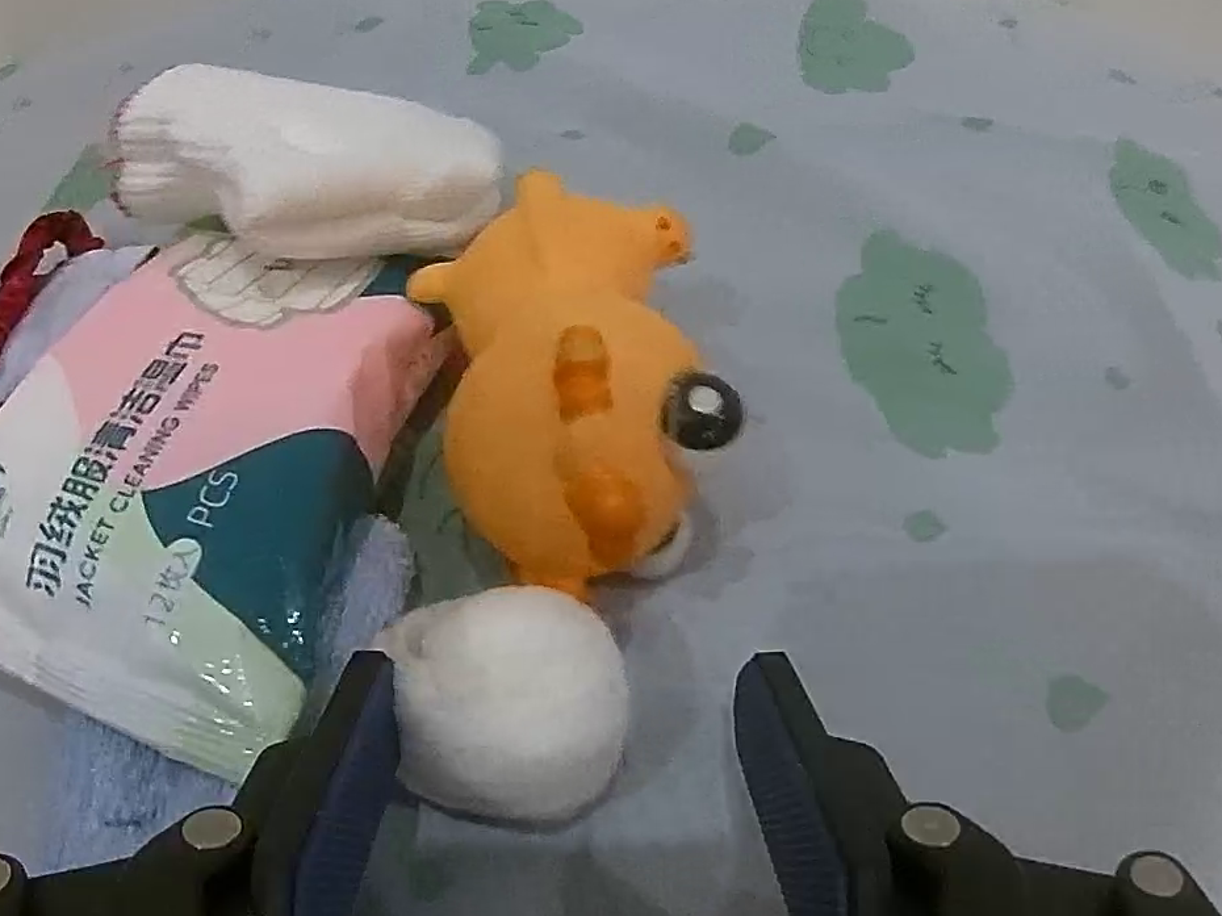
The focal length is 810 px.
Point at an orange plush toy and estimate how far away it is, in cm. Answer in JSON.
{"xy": [573, 387], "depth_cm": 11.6}
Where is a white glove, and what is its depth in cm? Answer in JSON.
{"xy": [310, 163], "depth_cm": 14.7}
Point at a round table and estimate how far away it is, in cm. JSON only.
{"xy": [1033, 623], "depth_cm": 13.2}
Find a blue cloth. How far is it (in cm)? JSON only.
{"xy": [113, 781], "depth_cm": 10.2}
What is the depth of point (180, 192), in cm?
16.3
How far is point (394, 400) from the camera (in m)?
0.146
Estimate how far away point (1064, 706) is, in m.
0.121
